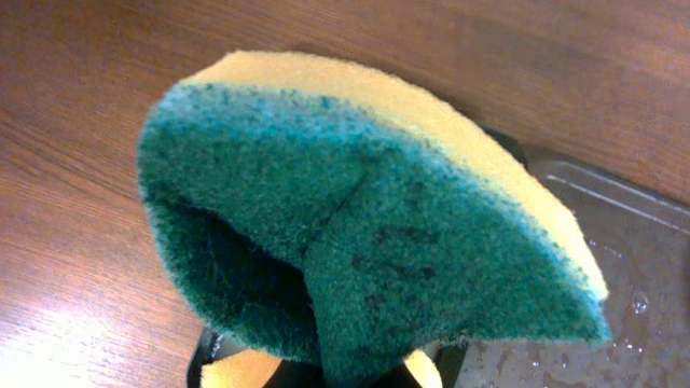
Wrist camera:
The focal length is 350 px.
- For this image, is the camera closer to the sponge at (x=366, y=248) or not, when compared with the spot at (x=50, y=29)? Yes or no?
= yes
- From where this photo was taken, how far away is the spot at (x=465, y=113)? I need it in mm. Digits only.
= 321
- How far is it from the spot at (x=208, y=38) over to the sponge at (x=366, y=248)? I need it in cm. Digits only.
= 32.5
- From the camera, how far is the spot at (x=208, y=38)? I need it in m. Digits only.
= 0.318
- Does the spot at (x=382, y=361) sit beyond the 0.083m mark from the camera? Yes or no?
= no
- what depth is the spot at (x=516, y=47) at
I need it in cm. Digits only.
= 33.3
